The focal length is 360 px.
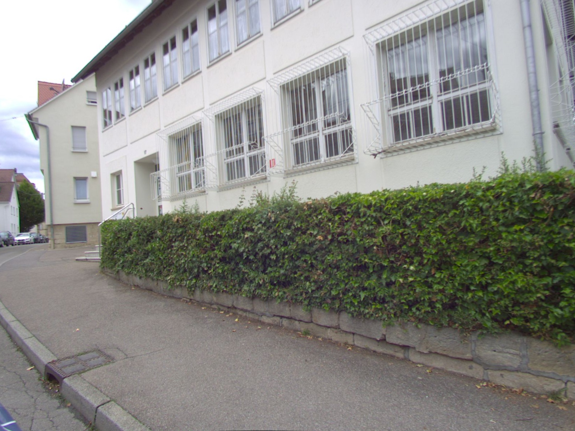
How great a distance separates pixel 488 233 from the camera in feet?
9.40

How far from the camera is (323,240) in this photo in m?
3.78

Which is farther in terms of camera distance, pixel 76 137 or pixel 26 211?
pixel 26 211

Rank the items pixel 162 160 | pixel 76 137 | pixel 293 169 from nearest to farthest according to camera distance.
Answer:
pixel 293 169
pixel 162 160
pixel 76 137

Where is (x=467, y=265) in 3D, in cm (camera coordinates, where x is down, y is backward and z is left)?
(42, -314, -151)

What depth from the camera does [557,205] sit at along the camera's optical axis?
102 inches

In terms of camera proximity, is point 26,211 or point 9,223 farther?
point 26,211

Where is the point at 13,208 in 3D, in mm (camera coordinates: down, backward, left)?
(-1030, -48913, 39379)

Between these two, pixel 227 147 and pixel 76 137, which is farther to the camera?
pixel 76 137

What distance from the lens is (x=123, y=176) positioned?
1329 centimetres

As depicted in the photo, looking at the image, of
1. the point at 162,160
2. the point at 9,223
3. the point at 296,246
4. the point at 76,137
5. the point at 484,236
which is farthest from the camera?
the point at 9,223

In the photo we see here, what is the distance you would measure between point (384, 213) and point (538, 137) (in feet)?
10.3

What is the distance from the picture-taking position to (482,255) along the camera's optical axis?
2.89 meters

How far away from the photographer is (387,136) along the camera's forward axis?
19.1 ft

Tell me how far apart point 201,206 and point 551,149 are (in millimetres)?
7849

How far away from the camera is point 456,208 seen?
3010mm

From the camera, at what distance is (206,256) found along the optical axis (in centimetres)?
510

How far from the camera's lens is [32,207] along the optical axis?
189ft

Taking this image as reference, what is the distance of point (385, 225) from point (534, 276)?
119 centimetres

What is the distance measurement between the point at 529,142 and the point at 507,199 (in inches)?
123

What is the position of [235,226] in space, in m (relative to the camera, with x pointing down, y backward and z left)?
(0.14, -4.65, 0.68)

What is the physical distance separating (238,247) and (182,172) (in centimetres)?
766

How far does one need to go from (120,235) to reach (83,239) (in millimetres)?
15164
